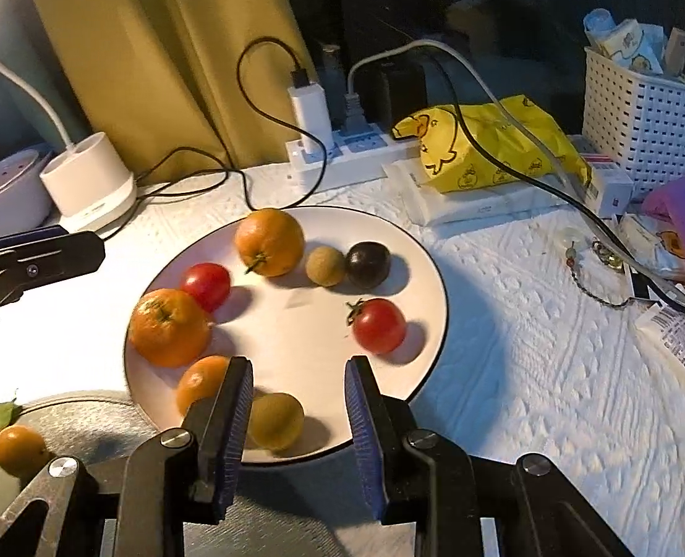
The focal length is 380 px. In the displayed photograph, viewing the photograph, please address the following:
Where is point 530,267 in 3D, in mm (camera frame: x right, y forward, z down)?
(125, 231, -6)

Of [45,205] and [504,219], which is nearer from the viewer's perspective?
[504,219]

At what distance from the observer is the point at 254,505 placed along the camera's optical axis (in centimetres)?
14.4

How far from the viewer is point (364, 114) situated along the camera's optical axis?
357mm

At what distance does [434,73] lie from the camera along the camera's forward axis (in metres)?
0.291

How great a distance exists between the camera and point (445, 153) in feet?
0.846

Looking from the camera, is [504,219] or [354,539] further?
[504,219]

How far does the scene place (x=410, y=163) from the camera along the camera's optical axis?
0.306 m

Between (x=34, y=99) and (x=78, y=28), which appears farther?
(x=34, y=99)

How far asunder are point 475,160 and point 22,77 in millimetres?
441

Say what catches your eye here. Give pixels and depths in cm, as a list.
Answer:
- small orange (200, 381): 15.8 cm
- white plate (426, 289): 20.1 cm
- yellow-green round fruit (276, 421): 14.7 cm
- red tomato (207, 285): 21.7 cm
- dark plum (368, 265): 21.7 cm
- tan fruit (324, 265): 22.2 cm

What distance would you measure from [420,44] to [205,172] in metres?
0.273

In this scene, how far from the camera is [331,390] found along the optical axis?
0.183 m

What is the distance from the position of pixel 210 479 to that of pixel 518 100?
34.2 centimetres

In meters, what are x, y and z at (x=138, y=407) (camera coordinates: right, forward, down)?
(-0.096, 0.155, 0.063)

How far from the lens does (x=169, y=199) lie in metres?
0.361

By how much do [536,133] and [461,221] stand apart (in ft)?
0.302

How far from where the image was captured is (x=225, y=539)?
0.131 metres
